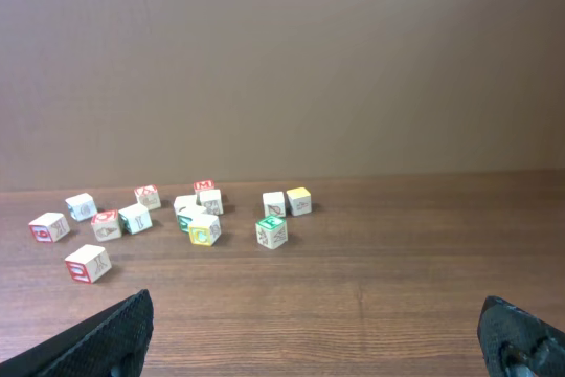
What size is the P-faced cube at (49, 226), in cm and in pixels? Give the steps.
Physical size ≈ 4.2 cm
Opposite edges: (43, 214), (56, 241)
Apparent size = √((56 − 43)² + (241 − 214)²) = 30 px
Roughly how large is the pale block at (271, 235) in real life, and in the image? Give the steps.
Physical size ≈ 4.2 cm
Opposite edges: (269, 216), (273, 248)
Apparent size = √((273 − 269)² + (248 − 216)²) = 32 px
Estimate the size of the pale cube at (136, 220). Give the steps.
Physical size ≈ 3.9 cm
Opposite edges: (130, 205), (141, 230)
Apparent size = √((141 − 130)² + (230 − 205)²) = 27 px
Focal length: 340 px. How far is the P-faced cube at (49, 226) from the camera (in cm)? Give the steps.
Depth = focal length × physical size / apparent size = 340 × 4.2 / 30 = 47.6 cm
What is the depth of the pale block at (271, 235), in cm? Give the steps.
Depth = focal length × physical size / apparent size = 340 × 4.2 / 32 = 44.6 cm
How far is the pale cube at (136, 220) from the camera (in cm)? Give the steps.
Depth = focal length × physical size / apparent size = 340 × 3.9 / 27 = 49.1 cm
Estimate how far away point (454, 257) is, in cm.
41.6
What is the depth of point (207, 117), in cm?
58.7
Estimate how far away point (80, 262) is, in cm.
37.8
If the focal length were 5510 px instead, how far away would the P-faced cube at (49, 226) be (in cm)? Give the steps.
Depth = focal length × physical size / apparent size = 5510 × 4.2 / 30 = 771.4 cm
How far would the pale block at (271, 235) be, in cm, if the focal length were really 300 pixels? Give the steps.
Depth = focal length × physical size / apparent size = 300 × 4.2 / 32 = 39.4 cm
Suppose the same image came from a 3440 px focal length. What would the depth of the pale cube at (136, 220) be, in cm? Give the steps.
Depth = focal length × physical size / apparent size = 3440 × 3.9 / 27 = 496.9 cm
